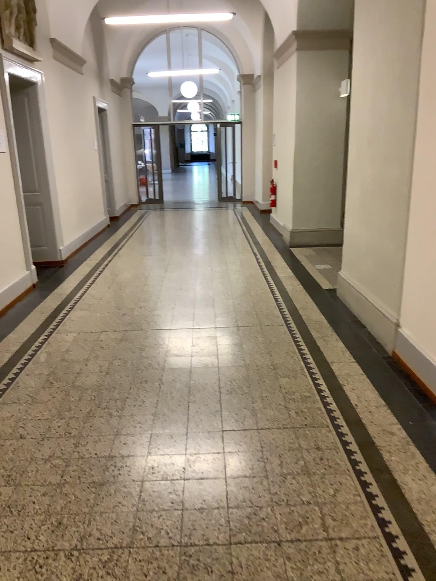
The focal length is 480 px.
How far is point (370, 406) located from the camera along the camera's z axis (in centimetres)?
291

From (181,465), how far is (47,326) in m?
2.38

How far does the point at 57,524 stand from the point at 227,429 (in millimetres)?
1023

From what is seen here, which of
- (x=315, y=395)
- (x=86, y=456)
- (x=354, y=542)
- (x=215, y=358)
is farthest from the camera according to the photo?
(x=215, y=358)

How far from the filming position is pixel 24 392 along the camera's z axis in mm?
3199

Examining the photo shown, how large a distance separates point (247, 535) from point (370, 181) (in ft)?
9.97

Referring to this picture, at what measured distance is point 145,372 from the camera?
136 inches

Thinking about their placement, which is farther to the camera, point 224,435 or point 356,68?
point 356,68

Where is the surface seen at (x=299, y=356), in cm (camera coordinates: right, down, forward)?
(62, 54, 363)

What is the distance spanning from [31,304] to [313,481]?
11.7 ft

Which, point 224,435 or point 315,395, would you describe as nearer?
point 224,435

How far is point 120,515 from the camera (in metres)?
2.12

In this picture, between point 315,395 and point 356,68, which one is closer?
point 315,395

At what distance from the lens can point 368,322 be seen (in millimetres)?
4125

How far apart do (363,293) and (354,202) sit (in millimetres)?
856

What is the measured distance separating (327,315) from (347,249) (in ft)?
2.43

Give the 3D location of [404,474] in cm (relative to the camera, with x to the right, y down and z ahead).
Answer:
(89, 91, 231)

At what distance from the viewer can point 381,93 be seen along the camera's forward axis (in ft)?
12.4

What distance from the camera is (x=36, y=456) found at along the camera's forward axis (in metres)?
2.54

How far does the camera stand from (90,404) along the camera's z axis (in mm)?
3045

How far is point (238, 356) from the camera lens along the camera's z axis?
3689 millimetres

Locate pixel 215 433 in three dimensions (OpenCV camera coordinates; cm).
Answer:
(-1, 83, 271)

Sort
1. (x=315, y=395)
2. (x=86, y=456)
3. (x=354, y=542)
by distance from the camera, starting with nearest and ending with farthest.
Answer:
(x=354, y=542), (x=86, y=456), (x=315, y=395)
